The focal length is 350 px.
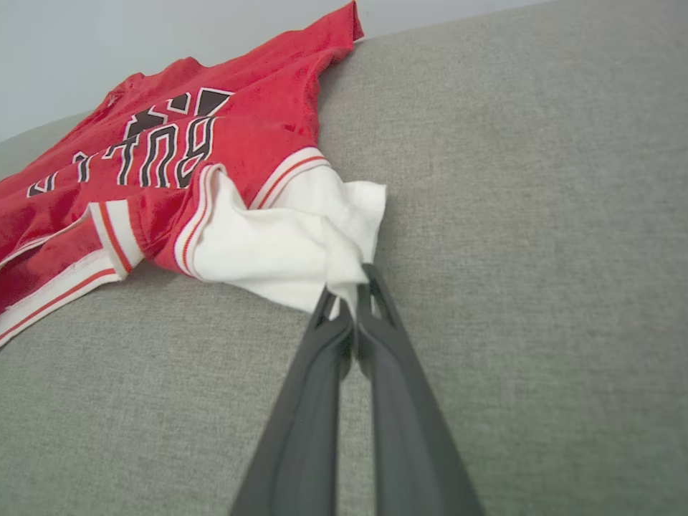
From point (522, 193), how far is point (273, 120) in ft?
0.571

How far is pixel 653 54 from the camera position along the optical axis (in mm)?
205

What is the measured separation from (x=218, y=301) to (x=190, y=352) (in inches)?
1.08

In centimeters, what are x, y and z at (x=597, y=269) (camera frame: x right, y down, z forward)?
(10.3, 0.5, 13.9)

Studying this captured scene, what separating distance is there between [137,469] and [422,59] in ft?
1.052

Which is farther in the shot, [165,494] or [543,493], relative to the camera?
[165,494]

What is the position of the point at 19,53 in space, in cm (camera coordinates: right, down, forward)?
(-61.1, -38.5, 63.2)

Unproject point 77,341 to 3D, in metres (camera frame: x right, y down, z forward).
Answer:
(-0.151, 0.047, 0.198)

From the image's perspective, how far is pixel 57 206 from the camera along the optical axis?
9.59 inches

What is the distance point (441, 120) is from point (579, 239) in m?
0.113

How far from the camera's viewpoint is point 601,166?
0.166 metres

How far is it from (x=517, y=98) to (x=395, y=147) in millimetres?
81

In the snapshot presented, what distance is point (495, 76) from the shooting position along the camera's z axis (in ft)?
0.758

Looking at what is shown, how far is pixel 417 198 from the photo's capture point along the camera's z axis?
0.603 ft

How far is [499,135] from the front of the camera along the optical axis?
19.6 cm

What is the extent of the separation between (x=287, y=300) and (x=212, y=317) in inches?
1.88

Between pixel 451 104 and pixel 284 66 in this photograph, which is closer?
pixel 451 104

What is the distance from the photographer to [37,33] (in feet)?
1.948

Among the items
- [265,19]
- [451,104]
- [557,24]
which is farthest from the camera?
[265,19]

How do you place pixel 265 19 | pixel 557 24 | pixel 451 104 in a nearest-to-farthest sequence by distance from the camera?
pixel 451 104
pixel 557 24
pixel 265 19

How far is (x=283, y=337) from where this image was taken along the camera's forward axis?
161 millimetres

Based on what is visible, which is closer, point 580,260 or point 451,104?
point 580,260

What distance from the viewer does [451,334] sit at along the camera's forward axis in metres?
0.141
